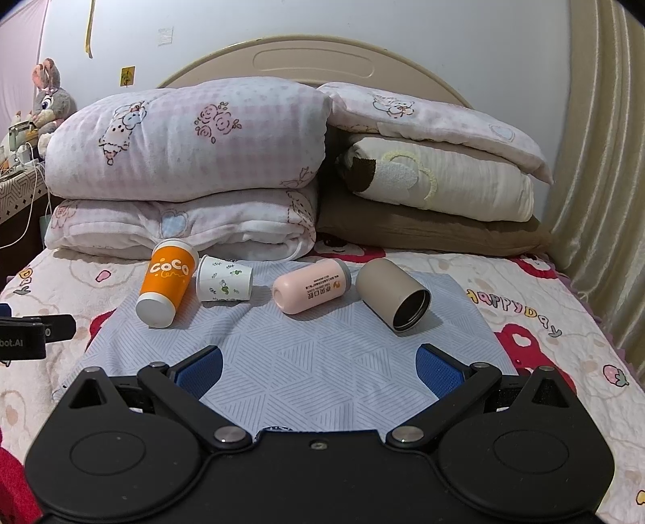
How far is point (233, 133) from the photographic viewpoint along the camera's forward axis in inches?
17.70

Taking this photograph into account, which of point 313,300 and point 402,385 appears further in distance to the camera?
point 313,300

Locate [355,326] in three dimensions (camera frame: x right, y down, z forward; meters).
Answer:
(0.053, 0.070, 0.442)

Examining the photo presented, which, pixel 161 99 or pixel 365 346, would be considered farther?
pixel 161 99

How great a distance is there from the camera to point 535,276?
0.65m

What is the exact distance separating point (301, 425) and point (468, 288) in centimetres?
46.9

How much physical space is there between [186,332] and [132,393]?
35.4 centimetres

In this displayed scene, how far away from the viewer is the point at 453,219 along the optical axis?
67.8 cm

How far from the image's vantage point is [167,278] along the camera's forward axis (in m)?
0.41

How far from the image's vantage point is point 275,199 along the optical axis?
55.6 cm

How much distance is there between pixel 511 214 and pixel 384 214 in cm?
34.1

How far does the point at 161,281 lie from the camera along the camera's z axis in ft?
1.30

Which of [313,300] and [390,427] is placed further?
[313,300]

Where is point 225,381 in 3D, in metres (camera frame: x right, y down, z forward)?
(-0.115, 0.123, 0.339)

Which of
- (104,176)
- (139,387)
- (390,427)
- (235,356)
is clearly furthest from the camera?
(104,176)

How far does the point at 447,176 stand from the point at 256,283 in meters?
0.47

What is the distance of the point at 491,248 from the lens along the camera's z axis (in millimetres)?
686

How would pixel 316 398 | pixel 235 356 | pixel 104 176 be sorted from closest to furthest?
pixel 316 398, pixel 235 356, pixel 104 176

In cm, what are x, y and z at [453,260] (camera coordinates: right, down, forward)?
(32.4, -4.8, 67.8)

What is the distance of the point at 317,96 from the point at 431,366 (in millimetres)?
505

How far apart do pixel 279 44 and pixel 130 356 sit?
1.01 m

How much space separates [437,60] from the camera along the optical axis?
814mm

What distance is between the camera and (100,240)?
0.51 metres
